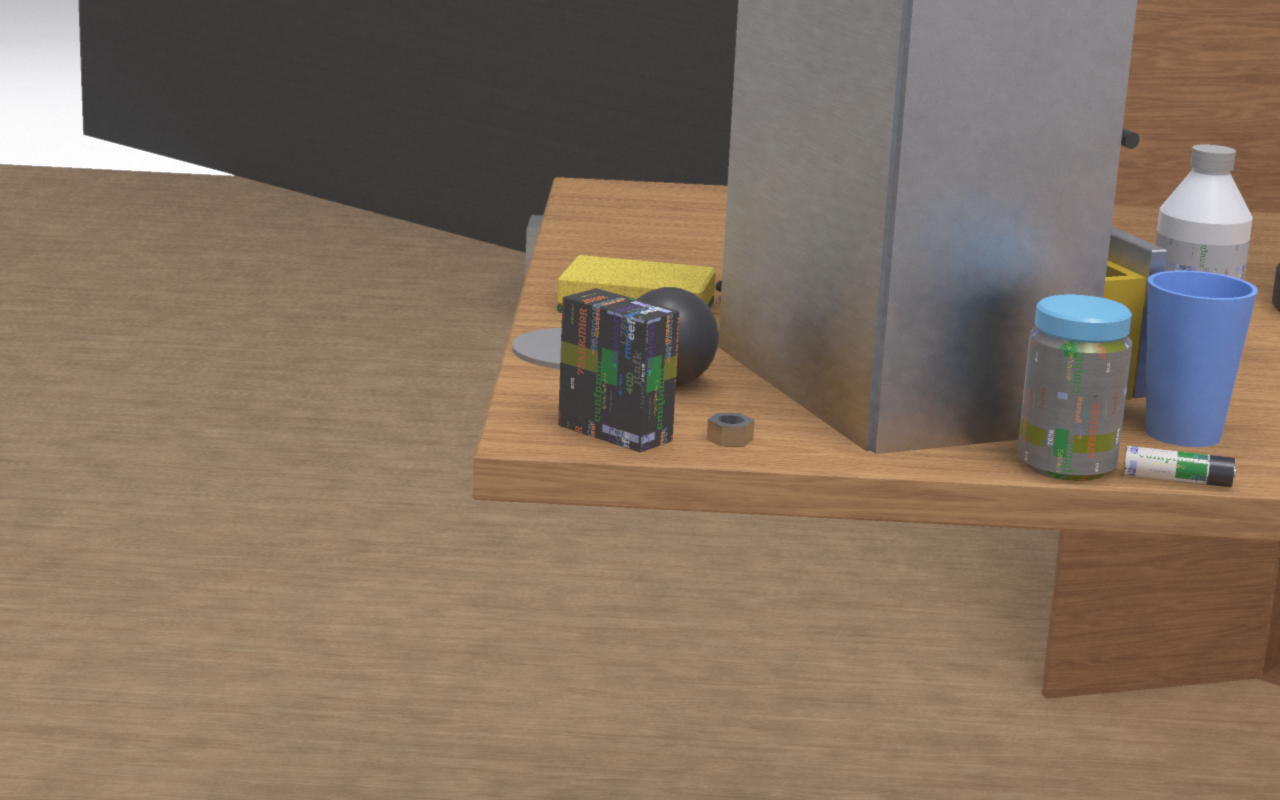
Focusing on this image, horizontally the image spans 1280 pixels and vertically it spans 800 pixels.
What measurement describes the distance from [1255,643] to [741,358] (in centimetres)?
196.3

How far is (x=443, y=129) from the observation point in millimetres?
5572

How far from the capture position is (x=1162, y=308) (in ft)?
4.629

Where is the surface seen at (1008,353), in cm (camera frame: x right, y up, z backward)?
(23.1, 2.9, -140.8)

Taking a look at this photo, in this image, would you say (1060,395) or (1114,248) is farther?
(1114,248)

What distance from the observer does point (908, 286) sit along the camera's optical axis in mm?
1364

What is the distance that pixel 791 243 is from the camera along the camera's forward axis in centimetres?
147.1

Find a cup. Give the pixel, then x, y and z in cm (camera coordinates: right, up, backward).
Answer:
(1193, 353), at (34.8, 2.9, -140.8)

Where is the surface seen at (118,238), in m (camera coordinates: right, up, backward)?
(-1.265, 0.392, -5.436)

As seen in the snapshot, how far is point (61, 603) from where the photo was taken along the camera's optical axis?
3383 millimetres

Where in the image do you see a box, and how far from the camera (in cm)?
(618, 369), 137.2 cm

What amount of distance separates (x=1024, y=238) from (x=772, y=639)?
204.2cm

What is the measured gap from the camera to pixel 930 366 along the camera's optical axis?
1.388 meters

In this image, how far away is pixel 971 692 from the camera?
10.600ft

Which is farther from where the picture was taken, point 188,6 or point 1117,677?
point 188,6

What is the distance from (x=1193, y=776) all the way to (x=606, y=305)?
6.217 ft

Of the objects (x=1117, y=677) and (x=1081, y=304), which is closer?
(x=1081, y=304)

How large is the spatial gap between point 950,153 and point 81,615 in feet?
7.521

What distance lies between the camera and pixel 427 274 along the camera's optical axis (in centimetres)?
525.1
